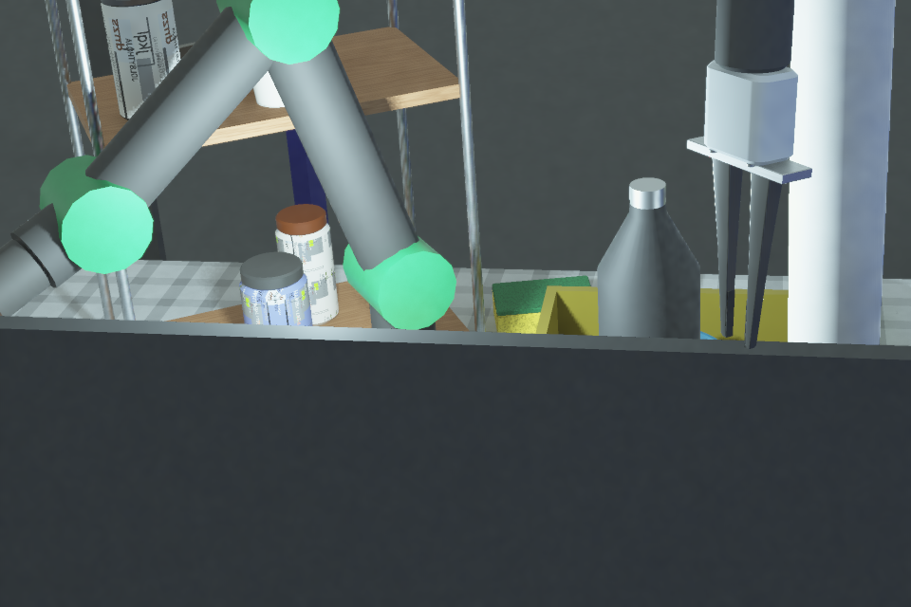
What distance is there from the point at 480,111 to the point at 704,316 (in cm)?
334.7

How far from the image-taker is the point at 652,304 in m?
1.32

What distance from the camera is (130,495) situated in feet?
4.13

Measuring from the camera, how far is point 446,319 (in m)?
1.77

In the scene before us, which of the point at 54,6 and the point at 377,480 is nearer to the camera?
the point at 377,480

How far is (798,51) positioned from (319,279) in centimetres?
74.5

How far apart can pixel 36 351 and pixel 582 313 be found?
25.85 inches

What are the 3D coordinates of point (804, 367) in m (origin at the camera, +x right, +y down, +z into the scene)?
(0.242, 0.044, 1.094)

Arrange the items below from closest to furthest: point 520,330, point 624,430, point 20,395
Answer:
point 624,430
point 20,395
point 520,330

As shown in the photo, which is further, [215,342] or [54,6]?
[54,6]

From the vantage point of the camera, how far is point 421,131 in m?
4.82

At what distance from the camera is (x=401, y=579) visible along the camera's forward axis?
49.10 inches

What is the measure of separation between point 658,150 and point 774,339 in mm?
2953

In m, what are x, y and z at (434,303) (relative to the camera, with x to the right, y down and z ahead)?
(-0.021, 0.000, 1.521)

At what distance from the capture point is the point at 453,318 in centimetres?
176.7

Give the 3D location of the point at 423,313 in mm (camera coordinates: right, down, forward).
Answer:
(-31, 10, 1520)

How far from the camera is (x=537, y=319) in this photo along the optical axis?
173.1 centimetres

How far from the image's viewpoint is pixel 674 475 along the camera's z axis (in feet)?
3.79

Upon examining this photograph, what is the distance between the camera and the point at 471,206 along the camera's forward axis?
1.63 meters

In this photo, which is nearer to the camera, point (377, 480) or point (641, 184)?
point (377, 480)

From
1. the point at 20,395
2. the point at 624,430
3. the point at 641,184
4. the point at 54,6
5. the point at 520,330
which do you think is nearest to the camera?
the point at 624,430

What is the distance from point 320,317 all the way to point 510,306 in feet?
0.70

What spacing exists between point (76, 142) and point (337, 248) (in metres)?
2.43
